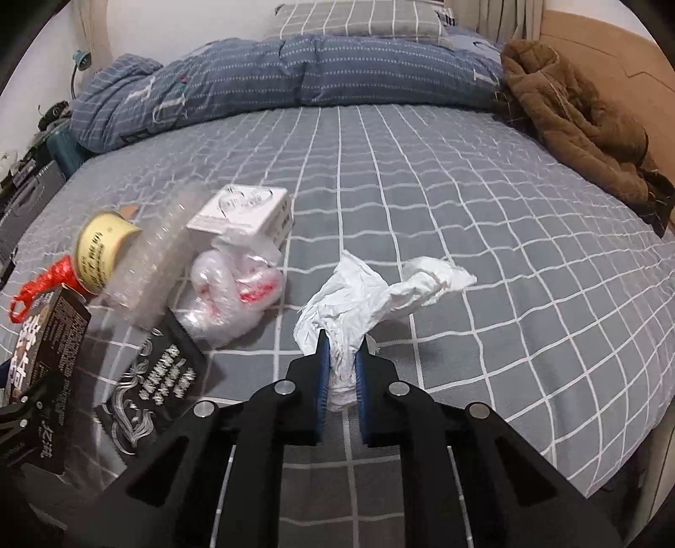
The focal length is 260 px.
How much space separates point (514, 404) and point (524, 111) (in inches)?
29.50

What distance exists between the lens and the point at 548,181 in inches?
12.59

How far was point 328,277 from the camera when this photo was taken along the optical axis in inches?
8.02

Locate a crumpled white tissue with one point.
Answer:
(371, 295)

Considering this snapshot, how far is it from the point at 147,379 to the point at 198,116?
29.99 inches

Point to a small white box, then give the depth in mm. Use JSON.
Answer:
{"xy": [244, 215], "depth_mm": 196}

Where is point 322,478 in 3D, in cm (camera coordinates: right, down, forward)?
(-1.2, 11.2, 11.0)

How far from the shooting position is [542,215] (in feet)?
0.825

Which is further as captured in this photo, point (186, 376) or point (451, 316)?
point (451, 316)

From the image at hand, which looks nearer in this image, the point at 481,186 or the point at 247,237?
the point at 247,237

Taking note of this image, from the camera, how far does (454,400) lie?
0.138 meters

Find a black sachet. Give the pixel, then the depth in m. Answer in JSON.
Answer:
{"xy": [155, 379], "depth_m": 0.128}

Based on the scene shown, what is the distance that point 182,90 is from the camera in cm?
50.2

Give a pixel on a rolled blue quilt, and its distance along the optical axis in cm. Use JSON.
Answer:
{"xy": [274, 71], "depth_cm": 50.1}

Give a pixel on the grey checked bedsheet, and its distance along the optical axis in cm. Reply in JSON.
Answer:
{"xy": [464, 210], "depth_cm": 25.8}

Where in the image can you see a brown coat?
(573, 118)

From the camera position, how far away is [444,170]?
0.317 m

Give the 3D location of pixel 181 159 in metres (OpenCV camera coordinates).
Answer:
(-0.327, -0.232, 0.413)

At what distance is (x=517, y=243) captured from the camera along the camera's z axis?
22.6 centimetres

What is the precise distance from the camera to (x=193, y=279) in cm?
14.9

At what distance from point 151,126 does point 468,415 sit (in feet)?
3.266

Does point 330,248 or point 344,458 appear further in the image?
point 330,248

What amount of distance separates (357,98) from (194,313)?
2.207ft
